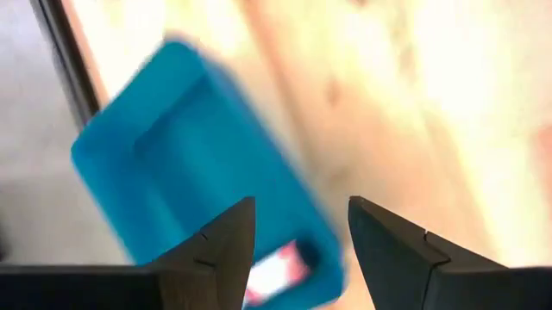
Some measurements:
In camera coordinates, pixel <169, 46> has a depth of 24.0 centimetres.
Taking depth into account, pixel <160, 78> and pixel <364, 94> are 19.8 centimetres apart.
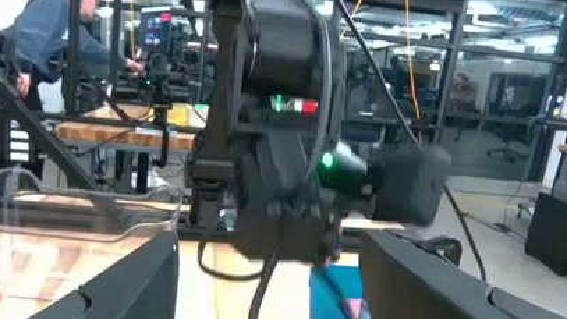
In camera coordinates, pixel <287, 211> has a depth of 28.1 centimetres.
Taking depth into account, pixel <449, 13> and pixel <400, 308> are 536.9 centimetres apart.
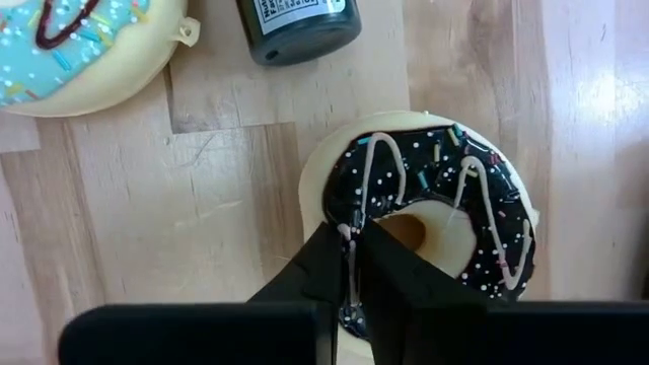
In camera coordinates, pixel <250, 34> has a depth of 9.3 centimetres.
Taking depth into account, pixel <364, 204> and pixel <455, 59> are 7.3 centimetres apart.
